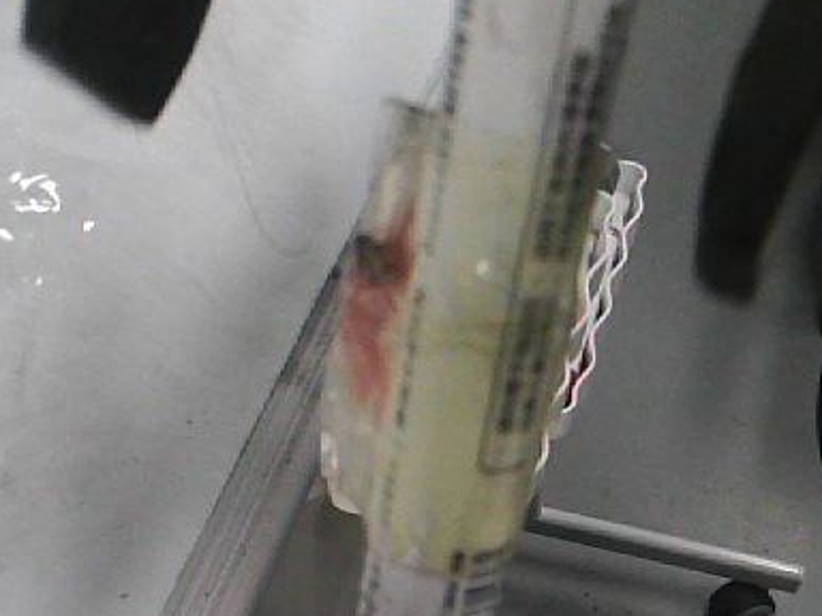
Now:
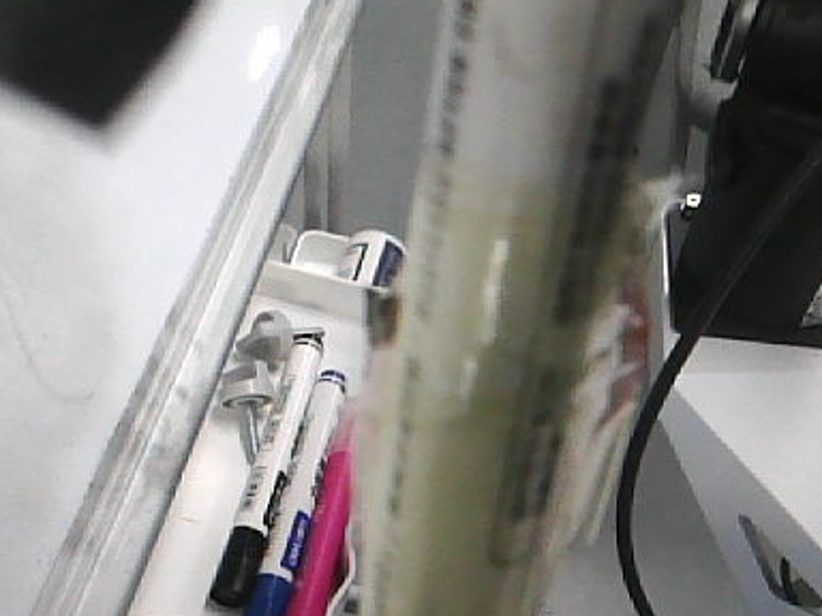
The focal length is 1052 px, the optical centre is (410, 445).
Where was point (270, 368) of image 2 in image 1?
hidden
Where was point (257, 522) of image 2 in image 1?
hidden
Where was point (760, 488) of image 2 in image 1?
out of view
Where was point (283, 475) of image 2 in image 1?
hidden
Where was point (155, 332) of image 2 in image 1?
[363, 198]
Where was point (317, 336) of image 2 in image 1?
hidden
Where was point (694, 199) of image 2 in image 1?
out of view
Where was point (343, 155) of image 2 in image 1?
hidden
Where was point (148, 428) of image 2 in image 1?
hidden
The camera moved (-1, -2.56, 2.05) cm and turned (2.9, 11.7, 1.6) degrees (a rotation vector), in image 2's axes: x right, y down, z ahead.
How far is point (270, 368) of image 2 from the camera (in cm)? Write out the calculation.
In image 1: hidden, so can't triangulate
Depth by eye ~ 48.9 cm
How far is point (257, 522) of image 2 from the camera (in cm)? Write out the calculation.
In image 1: hidden, so can't triangulate
Depth by eye ~ 43.8 cm
